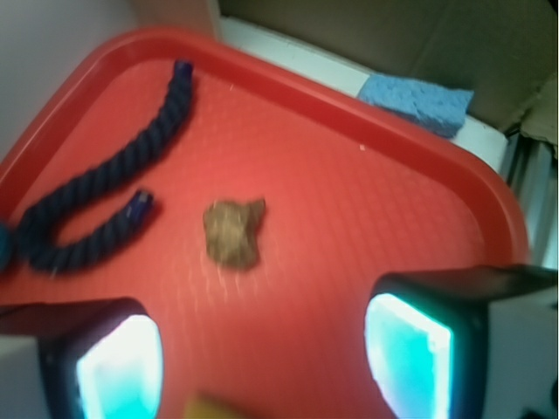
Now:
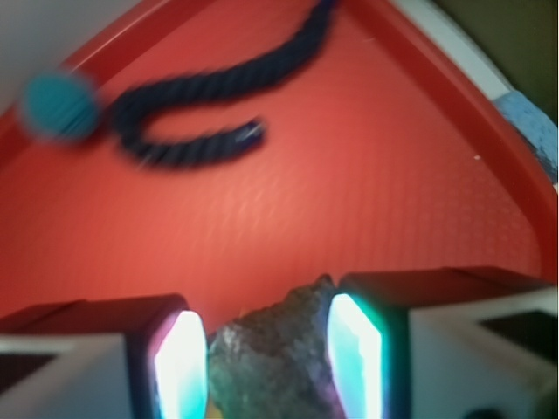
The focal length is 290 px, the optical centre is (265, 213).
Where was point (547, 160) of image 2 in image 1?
[431, 119]
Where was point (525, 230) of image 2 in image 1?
[443, 192]
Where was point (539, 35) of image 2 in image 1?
[372, 15]
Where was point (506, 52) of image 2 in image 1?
[354, 46]
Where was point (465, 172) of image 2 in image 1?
[359, 164]
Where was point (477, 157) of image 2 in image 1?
[362, 147]
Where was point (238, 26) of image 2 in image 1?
[114, 119]
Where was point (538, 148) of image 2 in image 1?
[416, 114]
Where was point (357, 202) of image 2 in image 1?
[269, 231]
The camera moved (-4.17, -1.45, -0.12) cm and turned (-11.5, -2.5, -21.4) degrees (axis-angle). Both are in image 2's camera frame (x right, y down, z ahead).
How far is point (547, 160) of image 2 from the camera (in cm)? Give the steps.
Same point in image 1: (431, 119)
Lens distortion: too large to triangulate
Estimated depth ≈ 15.9 cm
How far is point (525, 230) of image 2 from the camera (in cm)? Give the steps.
Same point in image 1: (443, 192)
Lens distortion: too large to triangulate
Estimated depth ≈ 16.3 cm
